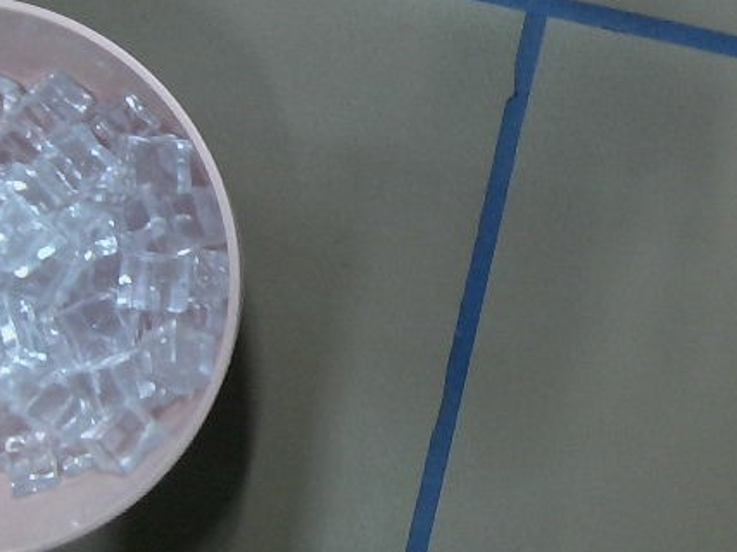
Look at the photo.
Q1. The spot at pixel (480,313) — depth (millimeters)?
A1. 377

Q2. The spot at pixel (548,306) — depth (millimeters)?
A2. 374

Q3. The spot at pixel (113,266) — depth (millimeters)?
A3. 333

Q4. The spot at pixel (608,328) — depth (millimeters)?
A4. 372

